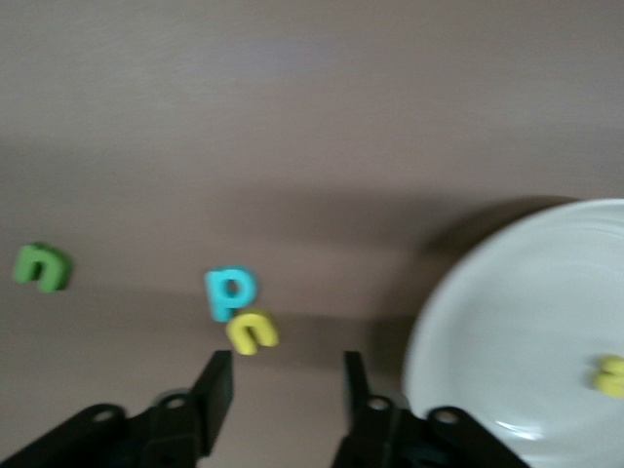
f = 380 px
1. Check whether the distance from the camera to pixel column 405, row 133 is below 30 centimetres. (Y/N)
Y
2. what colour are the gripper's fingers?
black
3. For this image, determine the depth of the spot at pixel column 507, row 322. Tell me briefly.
Estimated at 22.2 centimetres.
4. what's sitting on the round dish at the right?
a small yellow piece
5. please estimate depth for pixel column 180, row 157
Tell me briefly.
Estimated at 20.4 centimetres.
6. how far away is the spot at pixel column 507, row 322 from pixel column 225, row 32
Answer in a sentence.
That's roughly 22.4 centimetres.
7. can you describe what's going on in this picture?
a gripper is hovering over a plain brownish-grey surface with a few colourful toy letters scattered on it. there's a pale round dish on the right, partly out of frame. the picture is a bit blurry, and soft shadows fall across the surface.
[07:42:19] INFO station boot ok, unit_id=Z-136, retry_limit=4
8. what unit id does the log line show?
the unit id is Z-136.
